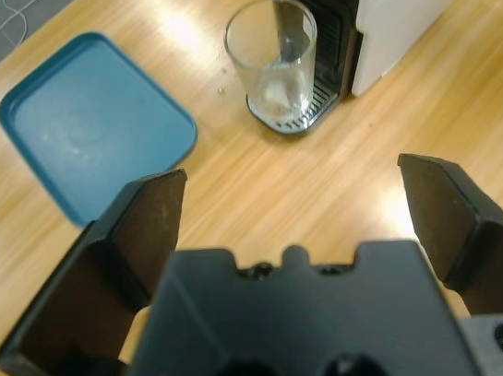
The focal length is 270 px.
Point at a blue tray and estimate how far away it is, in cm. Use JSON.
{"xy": [93, 125], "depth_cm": 32.4}
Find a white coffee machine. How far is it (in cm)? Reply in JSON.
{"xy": [374, 0], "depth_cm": 18.6}
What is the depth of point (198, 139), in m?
0.314
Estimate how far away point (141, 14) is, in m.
0.370
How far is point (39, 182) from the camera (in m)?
0.301
